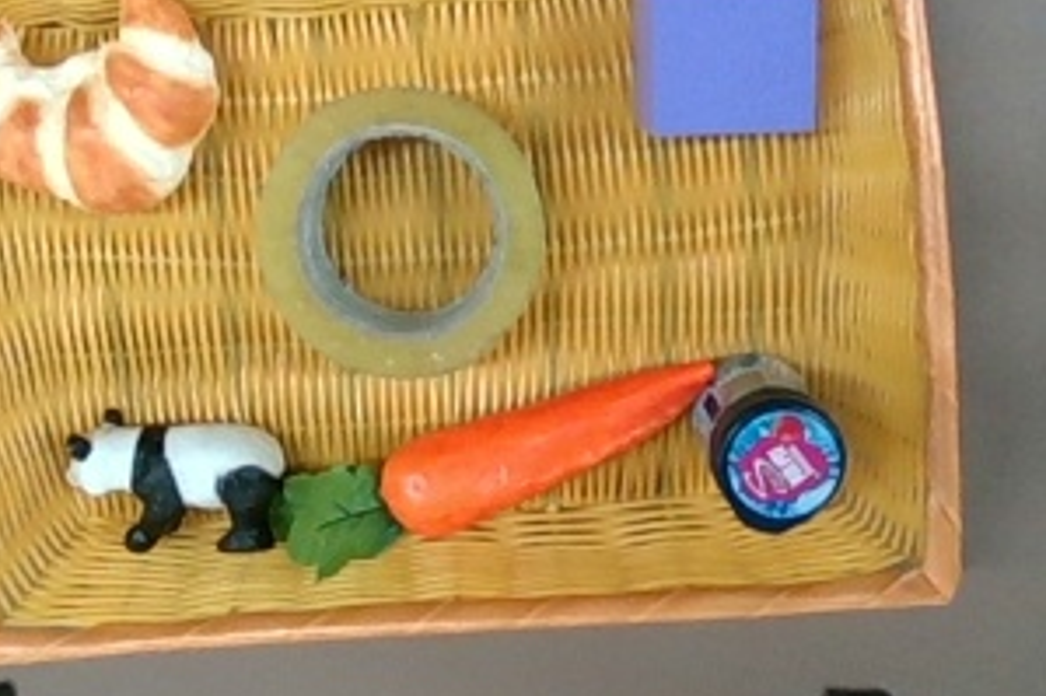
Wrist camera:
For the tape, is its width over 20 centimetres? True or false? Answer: false
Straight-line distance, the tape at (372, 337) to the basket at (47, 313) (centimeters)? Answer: 15.0 centimetres
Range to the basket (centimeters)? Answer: 57.0 centimetres
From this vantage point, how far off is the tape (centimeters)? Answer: 52.1 centimetres
